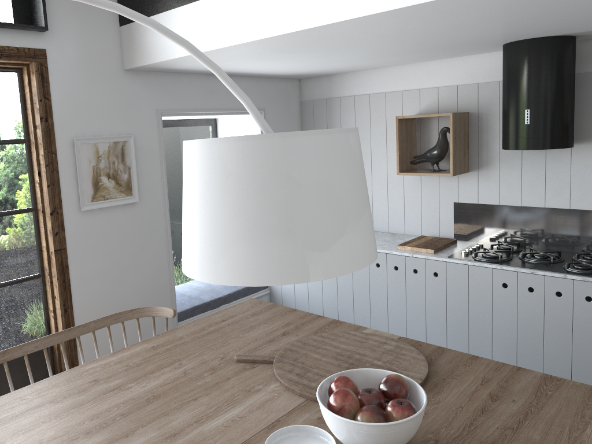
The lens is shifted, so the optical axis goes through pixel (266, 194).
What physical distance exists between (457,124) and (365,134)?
3.06 feet

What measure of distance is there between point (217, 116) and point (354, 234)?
11.4 ft

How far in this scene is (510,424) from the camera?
1573mm

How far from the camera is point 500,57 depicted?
3631 millimetres

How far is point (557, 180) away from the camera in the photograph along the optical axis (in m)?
3.47

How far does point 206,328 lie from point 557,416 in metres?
1.49

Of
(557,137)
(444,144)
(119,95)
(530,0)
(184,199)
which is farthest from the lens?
(444,144)

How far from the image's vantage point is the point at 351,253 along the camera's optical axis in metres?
1.02

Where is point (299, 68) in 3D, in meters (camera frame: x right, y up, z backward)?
(0.26, 0.99, -4.00)

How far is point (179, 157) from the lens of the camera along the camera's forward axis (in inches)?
182

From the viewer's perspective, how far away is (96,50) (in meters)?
3.35

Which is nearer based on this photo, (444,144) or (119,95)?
(119,95)

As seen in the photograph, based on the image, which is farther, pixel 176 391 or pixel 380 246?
pixel 380 246

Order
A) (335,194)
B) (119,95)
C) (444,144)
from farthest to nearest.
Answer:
(444,144), (119,95), (335,194)

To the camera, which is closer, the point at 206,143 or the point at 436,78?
the point at 206,143

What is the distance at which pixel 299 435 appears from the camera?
1572 millimetres

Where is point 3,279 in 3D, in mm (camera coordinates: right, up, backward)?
(-1613, -521, -3132)

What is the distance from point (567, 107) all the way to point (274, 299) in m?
2.77

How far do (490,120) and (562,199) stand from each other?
28.8 inches

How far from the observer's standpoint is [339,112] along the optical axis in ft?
15.1

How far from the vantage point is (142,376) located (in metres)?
2.02

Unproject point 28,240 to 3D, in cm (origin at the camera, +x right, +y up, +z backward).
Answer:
(-151, -29, -323)

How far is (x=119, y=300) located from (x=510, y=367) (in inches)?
100
